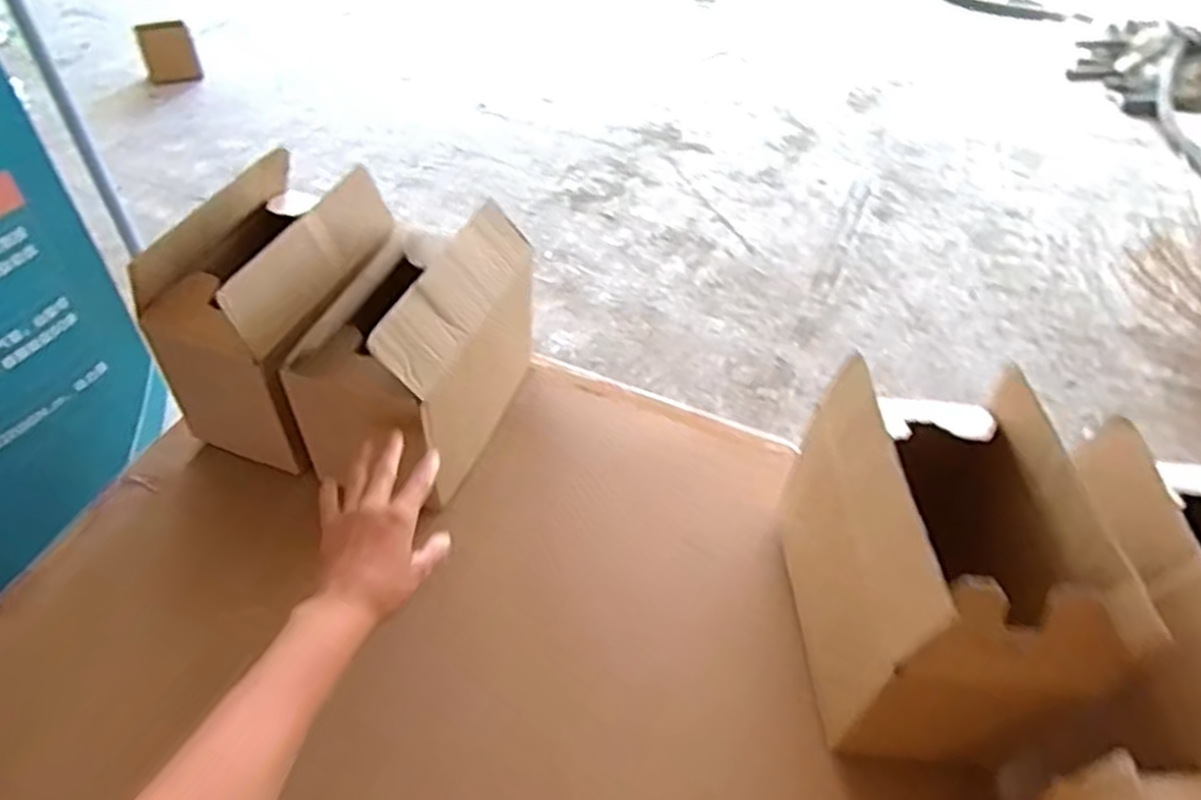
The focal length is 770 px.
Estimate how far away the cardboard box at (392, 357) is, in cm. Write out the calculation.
Opposite edges: (495, 203), (321, 478)
True size ≈ 31.2 cm
Size in pixels = √((495 − 321)² + (478 − 203)²) = 325 px
Distance from the camera = focal length × true size / size in pixels = 770 × 31.2 / 325 = 73.9 cm
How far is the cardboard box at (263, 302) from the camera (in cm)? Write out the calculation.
Opposite edges: (288, 154), (191, 434)
True size ≈ 29.4 cm
Size in pixels = √((288 − 191)² + (434 − 154)²) = 296 px
Distance from the camera = focal length × true size / size in pixels = 770 × 29.4 / 296 = 76.5 cm
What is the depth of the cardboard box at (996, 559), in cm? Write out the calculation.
Opposite edges: (1004, 370), (1004, 761)
True size ≈ 29.6 cm
Size in pixels = 761 − 370 = 391 px
Distance from the camera = focal length × true size / size in pixels = 770 × 29.6 / 391 = 58.3 cm
